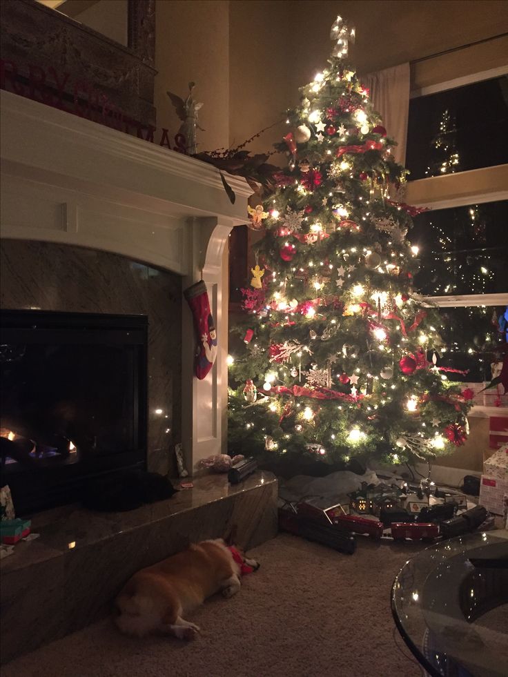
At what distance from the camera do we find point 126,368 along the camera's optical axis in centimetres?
301

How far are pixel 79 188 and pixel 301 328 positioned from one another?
170cm

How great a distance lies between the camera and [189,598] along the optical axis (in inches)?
88.0

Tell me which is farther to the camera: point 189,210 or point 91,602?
point 189,210

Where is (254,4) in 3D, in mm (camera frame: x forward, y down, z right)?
(4629, -2841, 3)

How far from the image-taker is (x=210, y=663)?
1942 millimetres

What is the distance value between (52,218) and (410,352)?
7.87 feet

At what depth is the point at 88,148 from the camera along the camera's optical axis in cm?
244

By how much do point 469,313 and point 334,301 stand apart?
1332mm

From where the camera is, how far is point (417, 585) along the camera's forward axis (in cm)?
168

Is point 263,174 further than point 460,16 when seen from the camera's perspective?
No

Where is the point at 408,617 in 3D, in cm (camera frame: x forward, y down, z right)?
(148, 76, 42)

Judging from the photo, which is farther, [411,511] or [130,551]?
[411,511]

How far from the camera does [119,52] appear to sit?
9.79ft

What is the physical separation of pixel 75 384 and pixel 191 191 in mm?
1205

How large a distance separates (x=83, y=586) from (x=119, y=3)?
121 inches

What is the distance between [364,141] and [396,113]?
0.98 meters

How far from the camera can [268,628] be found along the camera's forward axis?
2168 mm

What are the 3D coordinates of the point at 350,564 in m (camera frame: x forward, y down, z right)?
(2.74, 1.14, 0.48)

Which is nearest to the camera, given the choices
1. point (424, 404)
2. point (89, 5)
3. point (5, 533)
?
point (5, 533)

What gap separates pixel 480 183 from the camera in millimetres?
4199

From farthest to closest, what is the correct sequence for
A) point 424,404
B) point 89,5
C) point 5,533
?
point 424,404
point 89,5
point 5,533

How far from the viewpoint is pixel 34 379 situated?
2.57m
